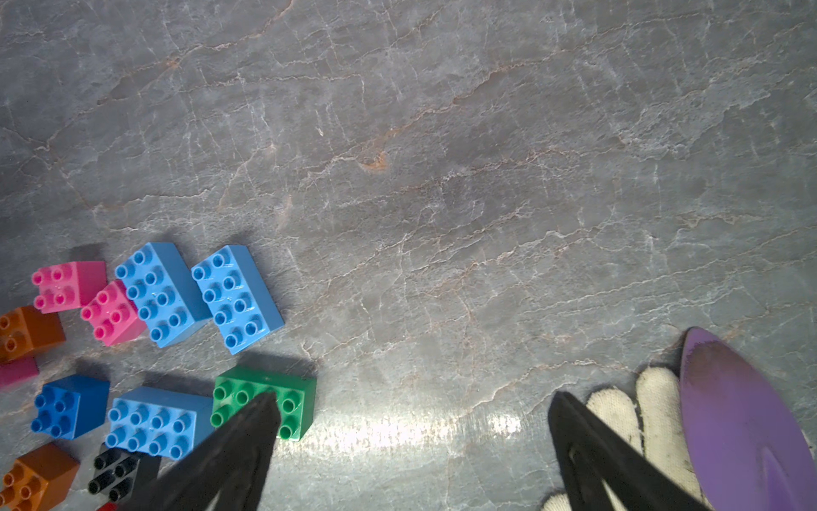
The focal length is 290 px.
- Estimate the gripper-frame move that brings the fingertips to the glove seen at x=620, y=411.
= right: 135 millimetres; down: 84 millimetres; forward: 61 millimetres
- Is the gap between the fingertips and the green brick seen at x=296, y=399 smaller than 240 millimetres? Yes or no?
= yes
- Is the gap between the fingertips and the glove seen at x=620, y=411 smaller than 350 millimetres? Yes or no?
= yes
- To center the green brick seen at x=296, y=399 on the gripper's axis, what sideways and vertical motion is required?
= left: 77 millimetres; down: 80 millimetres
